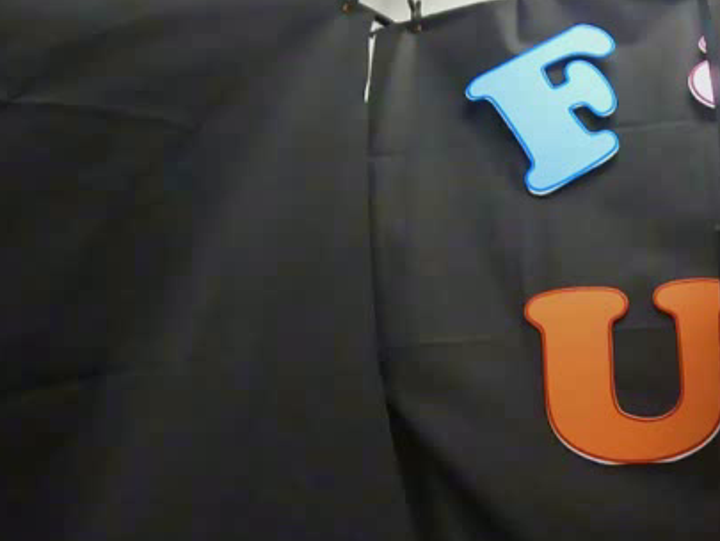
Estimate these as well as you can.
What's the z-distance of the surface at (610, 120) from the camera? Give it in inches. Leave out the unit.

29

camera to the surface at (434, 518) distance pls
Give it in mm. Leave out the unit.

802

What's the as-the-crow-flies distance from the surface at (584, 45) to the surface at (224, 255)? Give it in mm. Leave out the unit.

611

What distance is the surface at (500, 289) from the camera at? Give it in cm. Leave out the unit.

79

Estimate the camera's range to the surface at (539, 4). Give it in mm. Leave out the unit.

840

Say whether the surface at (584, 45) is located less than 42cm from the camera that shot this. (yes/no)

No.

